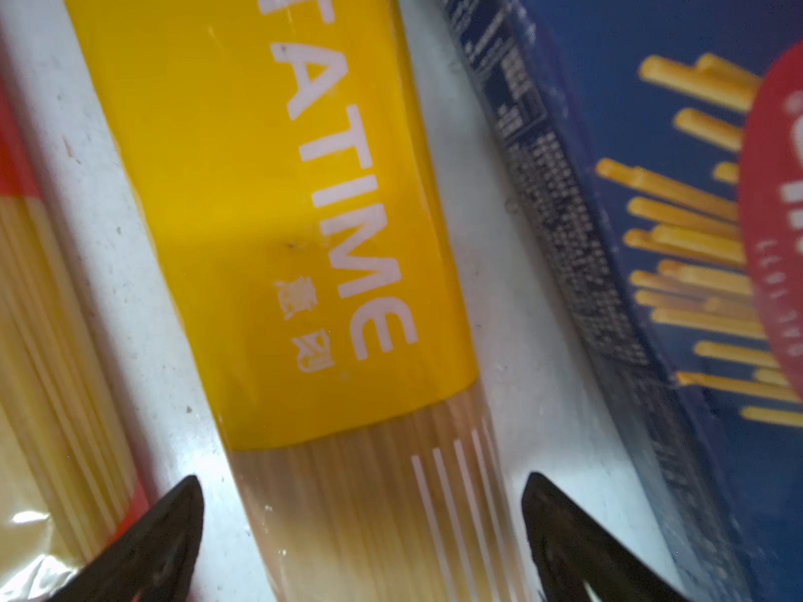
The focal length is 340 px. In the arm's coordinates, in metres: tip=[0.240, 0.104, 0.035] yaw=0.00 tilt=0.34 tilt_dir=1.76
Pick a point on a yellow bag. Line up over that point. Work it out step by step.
Yellow bag: at (292, 234)
Going straight down, the gripper lands at: (358, 441)
Error right in the image ≈ -0.013 m
Error up in the image ≈ 0.066 m
Image right, in the arm's axes = (cos(yaw), sin(yaw)) = (cos(0.00), sin(0.00)) = (1.000, 0.000)
Image up, in the arm's axes = (-sin(yaw), cos(yaw)) = (0.000, 1.000)
Move = error right · image right + error up · image up = -0.013 · (1.000, 0.000) + 0.066 · (0.000, 1.000) = (-0.013, 0.066) m
Target = tip + move = (0.240, 0.104) + (-0.013, 0.066) = (0.227, 0.170) m
Distance to move = √((-0.013)² + 0.066²) = 0.067 m
Already lined up (within 0.02 m)? 0.067 ≥ 0.02, so no
